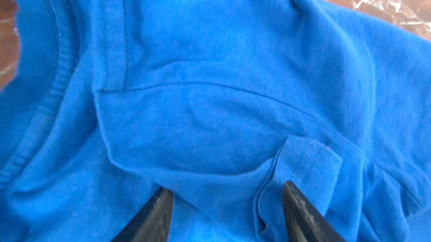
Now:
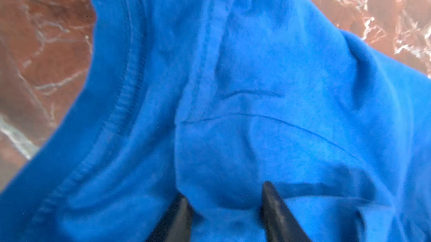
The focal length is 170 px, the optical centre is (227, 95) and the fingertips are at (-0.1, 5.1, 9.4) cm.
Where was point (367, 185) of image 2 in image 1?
[326, 141]
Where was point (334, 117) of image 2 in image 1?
[283, 75]
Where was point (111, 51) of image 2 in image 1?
[39, 38]
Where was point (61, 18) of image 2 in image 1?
out of view
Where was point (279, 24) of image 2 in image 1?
out of view
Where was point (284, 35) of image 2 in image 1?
out of view
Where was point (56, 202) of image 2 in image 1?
[2, 186]
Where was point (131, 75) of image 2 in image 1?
[64, 59]
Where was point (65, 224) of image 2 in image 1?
[15, 206]
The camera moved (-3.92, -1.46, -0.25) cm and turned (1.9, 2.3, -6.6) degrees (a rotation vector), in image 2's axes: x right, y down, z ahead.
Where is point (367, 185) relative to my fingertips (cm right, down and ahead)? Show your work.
In image 1: (326, 141)
Lens distortion: small
With the camera's turn undone = (326, 141) rotated by (-1.9, -2.3, 6.6) degrees = (312, 157)
Parallax in x = 312 - 367 = -55 px
Pixels from centre = 312 - 227 = 85 px
Depth = (focal length * move right - pixels from centre * move ahead) / parallax = (170 * (-3.92) - 85 * (-0.25)) / (-55) = (-666.4 - (-21.25)) / (-55) = -645.15 / (-55) = 11.7 cm
Right of the camera: about 9.7 cm
Down from the camera: about 5.8 cm
From the fingertips = (right, down, depth) - fingertips = (9.7, 5.8, 11.7) - (-0.1, 5.1, 9.4) = (9.8, 0.7, 2.3) cm
Would closing now pinch that exact spot? no
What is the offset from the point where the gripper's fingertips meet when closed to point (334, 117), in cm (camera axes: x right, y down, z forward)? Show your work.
In image 1: (283, 75)
Lens distortion: small
With the camera's turn undone = (283, 75) rotated by (-1.9, -2.3, 6.6) degrees = (277, 87)
Parallax in x = 277 - 334 = -57 px
Pixels from centre = 277 - 227 = 50 px
Depth = (focal length * move right - pixels from centre * move ahead) / parallax = (170 * (-3.92) - 50 * (-0.25)) / (-57) = (-666.4 - (-12.5)) / (-57) = -653.9 / (-57) = 11.5 cm
Right of the camera = (x - centre x) * depth / focal length = (334 - 227) * 11.5 / 170 = 7.2 cm
Down from the camera = (y - centre y) * depth / focal length = (117 - 95) * 11.5 / 170 = 1.5 cm
From the fingertips = (right, down, depth) - fingertips = (7.2, 1.5, 11.5) - (-0.1, 5.1, 9.4) = (7.3, -3.6, 2.1) cm
Would closing now pinch that exact spot? no
